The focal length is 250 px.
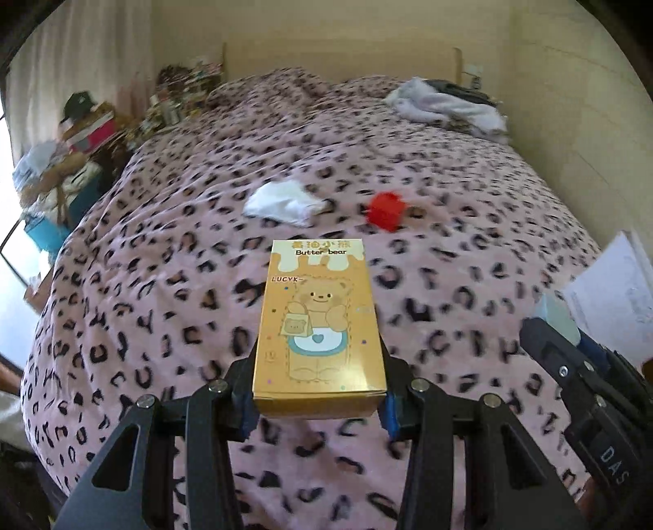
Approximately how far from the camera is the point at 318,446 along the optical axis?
208mm

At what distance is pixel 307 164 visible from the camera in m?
0.496

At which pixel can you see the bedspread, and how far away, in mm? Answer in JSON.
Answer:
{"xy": [163, 245], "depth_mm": 371}

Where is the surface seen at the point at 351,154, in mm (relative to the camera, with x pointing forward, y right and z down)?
(502, 69, -258)

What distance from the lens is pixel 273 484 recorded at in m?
0.176

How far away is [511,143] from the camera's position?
4.032 ft

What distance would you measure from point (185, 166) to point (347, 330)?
0.690m

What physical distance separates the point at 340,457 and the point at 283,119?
2.943ft

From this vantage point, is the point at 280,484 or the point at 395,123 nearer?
the point at 280,484

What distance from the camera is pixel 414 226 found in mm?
388

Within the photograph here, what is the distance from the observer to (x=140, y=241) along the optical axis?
0.366 meters

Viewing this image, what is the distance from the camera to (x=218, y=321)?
0.285 m

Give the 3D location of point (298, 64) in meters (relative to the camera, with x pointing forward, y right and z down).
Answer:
(1.204, -0.133, -1.344)

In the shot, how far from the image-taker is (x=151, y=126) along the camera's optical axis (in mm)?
1157

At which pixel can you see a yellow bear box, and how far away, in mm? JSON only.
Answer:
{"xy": [319, 322], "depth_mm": 92}

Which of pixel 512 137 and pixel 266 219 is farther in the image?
pixel 512 137

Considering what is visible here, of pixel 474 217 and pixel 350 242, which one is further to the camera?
pixel 474 217

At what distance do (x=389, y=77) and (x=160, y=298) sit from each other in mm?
1398

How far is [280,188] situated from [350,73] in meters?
1.436
